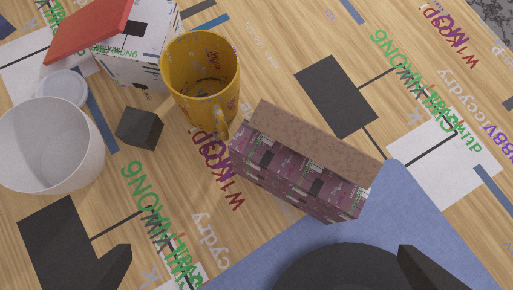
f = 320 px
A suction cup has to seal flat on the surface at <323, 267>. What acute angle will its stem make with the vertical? 12 degrees
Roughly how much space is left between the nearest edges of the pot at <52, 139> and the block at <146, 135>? 1.5cm
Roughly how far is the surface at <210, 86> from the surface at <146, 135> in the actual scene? 11.5cm
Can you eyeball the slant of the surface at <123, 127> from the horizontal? 0 degrees
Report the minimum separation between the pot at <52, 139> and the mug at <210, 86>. 9.3cm
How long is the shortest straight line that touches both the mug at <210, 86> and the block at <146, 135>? 2.7cm
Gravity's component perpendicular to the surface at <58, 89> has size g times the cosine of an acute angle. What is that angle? 0 degrees
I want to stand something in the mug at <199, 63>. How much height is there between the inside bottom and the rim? 10.6cm
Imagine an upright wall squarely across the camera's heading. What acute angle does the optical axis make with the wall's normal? 73 degrees
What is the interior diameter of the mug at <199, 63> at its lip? 7.8cm
